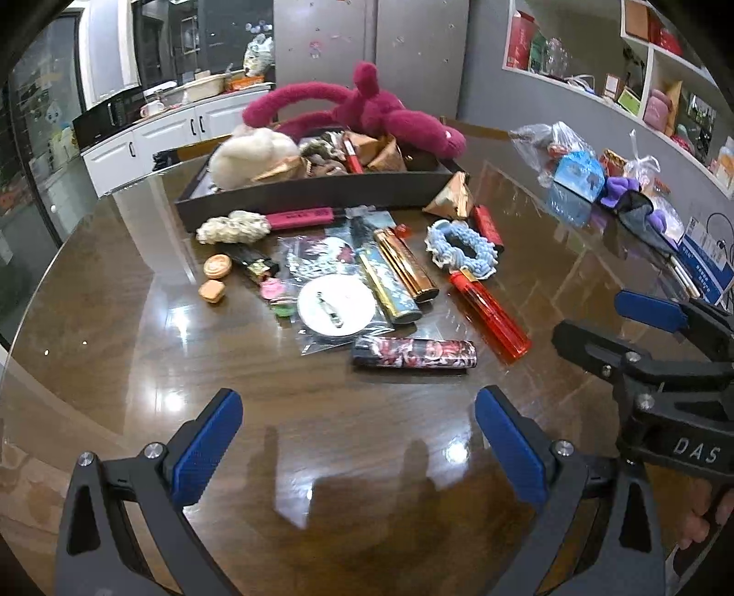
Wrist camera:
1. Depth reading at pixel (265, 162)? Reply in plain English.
Its depth is about 249 mm.
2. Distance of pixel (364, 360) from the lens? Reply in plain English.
Close to 162 mm.
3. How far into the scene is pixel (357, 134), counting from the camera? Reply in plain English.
Roughly 299 mm from the viewpoint.
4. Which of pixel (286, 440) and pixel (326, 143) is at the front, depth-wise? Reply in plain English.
Pixel (286, 440) is closest.
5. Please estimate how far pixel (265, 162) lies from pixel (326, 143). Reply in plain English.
It's about 69 mm.
